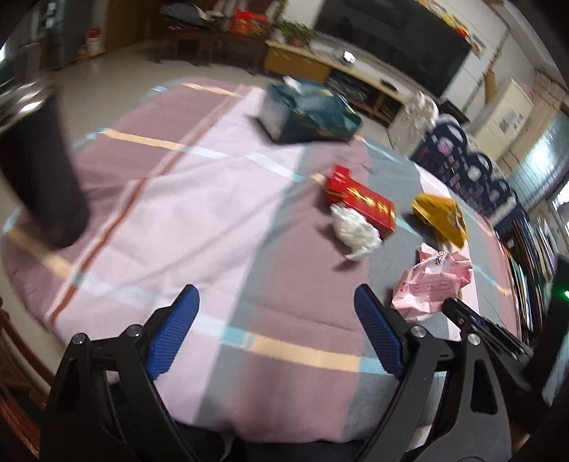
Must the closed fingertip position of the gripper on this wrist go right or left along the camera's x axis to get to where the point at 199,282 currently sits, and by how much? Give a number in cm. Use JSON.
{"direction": "left", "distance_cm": 5.9}

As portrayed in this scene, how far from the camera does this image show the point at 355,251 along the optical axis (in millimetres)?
221

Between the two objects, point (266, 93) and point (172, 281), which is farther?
point (266, 93)

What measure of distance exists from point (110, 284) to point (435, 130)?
1706mm

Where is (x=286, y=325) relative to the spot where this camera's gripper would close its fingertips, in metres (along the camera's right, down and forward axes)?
(0.009, 0.046, 0.038)

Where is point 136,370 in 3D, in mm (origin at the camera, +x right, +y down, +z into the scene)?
(-45, 46, 49)

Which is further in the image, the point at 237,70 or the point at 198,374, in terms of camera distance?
the point at 237,70

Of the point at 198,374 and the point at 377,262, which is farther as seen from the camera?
the point at 377,262

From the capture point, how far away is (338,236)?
0.232m

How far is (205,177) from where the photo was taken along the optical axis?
22.8 centimetres

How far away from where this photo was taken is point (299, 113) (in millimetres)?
270

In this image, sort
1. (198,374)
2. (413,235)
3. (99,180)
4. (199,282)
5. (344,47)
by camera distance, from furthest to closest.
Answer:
(344,47)
(413,235)
(99,180)
(199,282)
(198,374)

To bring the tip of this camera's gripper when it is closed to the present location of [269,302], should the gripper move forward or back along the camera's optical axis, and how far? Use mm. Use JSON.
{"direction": "forward", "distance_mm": 46}

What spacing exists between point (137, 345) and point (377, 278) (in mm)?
233

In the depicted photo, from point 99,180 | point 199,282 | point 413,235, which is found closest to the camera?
point 199,282

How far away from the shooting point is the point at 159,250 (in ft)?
0.571

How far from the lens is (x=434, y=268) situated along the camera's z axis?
18.5 centimetres

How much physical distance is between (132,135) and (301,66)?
81.41 inches

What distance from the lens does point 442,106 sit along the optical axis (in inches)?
66.81

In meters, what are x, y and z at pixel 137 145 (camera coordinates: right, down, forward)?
(-0.187, -0.113, 0.237)

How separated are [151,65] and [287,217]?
106.71 inches

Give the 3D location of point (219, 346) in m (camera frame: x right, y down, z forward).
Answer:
(-0.042, 0.089, 0.144)

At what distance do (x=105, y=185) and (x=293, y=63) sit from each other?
216.5 centimetres

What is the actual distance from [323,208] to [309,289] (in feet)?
0.344

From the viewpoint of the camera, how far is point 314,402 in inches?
5.27

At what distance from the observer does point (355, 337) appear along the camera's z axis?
0.580 feet

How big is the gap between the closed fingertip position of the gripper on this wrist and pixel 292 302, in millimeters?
61
